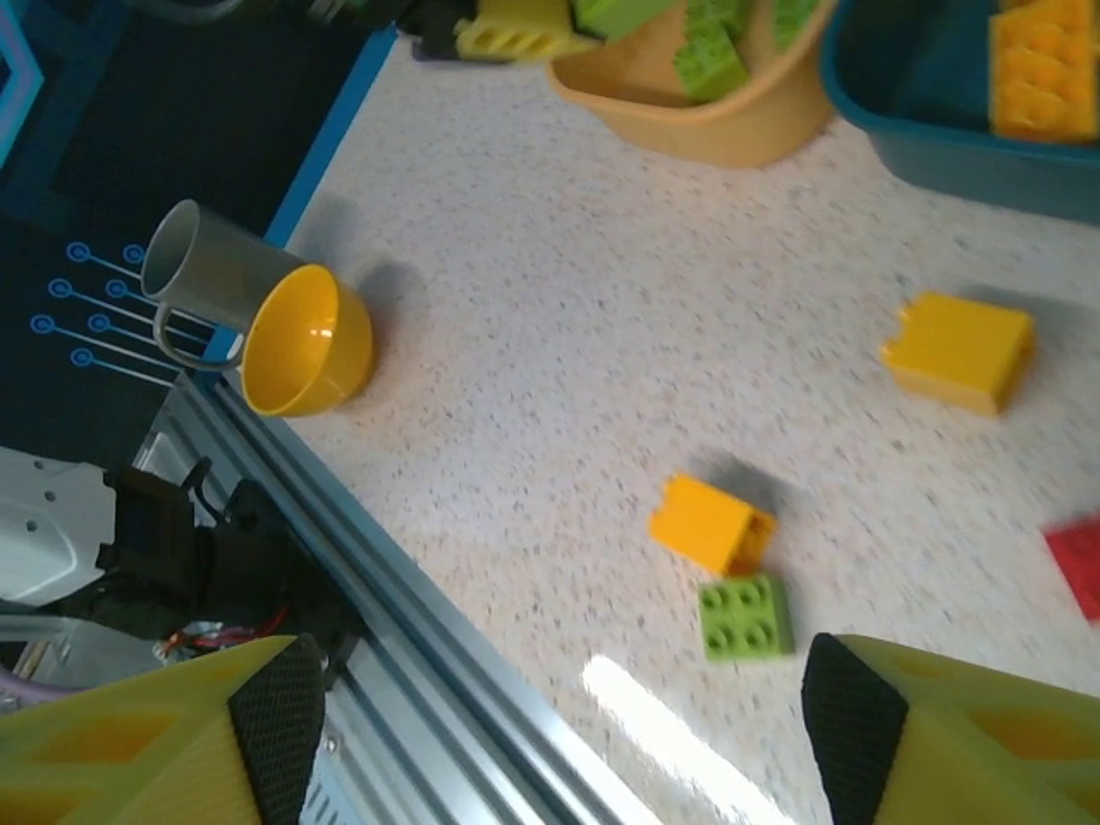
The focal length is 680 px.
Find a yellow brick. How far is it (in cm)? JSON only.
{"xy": [700, 523], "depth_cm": 27.9}
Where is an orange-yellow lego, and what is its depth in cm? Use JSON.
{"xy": [1040, 42], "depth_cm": 25.8}
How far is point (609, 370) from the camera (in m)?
0.368
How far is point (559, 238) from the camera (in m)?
0.419
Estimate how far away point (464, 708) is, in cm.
36.5
